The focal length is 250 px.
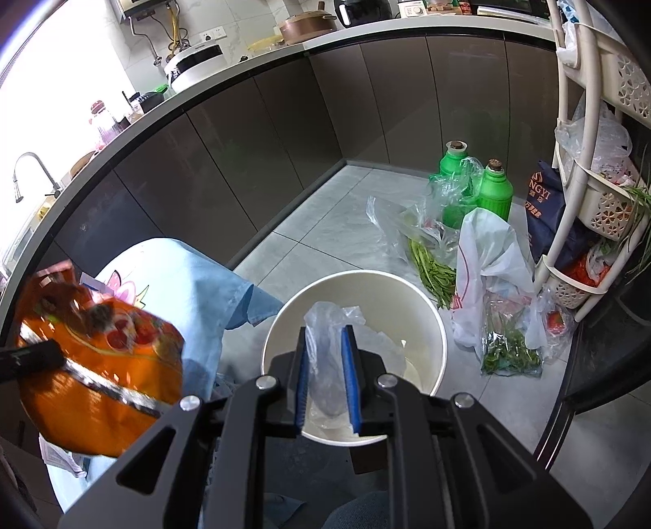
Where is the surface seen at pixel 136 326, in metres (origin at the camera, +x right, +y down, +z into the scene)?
(-0.130, 0.038, 0.132)

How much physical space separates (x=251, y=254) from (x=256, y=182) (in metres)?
0.35

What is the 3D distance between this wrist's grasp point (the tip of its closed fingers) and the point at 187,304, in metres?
0.16

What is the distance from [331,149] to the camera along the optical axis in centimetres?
130.8

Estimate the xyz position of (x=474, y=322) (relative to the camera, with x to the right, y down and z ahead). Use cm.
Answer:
(40.4, 14.2, 58.9)

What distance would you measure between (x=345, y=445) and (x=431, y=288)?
674 millimetres

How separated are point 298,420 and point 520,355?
2.300 ft

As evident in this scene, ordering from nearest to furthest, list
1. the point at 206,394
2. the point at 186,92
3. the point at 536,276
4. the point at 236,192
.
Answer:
the point at 206,394, the point at 536,276, the point at 186,92, the point at 236,192

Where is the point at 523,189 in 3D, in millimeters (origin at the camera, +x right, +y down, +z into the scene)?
(835, -346, 773)

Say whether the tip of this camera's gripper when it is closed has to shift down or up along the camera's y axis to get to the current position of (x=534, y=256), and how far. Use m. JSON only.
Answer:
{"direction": "up", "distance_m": 0.077}

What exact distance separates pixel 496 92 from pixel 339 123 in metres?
0.85

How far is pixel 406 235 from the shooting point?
83.6cm

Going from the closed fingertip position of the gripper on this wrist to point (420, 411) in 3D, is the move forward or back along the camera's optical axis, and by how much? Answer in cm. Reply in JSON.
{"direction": "back", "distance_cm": 7.1}

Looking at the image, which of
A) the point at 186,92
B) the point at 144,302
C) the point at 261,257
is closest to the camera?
the point at 144,302

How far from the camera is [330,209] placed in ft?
3.93

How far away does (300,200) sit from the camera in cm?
129.1

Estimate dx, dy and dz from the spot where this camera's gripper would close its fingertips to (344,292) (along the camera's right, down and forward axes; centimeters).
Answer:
(2.2, -0.8, 19.1)

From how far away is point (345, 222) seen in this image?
3.624 ft

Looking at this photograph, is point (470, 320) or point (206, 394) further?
point (470, 320)

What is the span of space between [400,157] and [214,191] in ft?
2.95

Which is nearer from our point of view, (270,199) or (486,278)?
(486,278)

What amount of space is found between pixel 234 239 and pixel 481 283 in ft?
3.25

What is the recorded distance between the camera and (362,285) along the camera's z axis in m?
0.31

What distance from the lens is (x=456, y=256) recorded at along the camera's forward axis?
685 mm

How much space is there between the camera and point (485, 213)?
1.834 ft

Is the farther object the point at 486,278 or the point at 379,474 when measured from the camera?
the point at 486,278

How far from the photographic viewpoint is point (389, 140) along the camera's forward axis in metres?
1.09
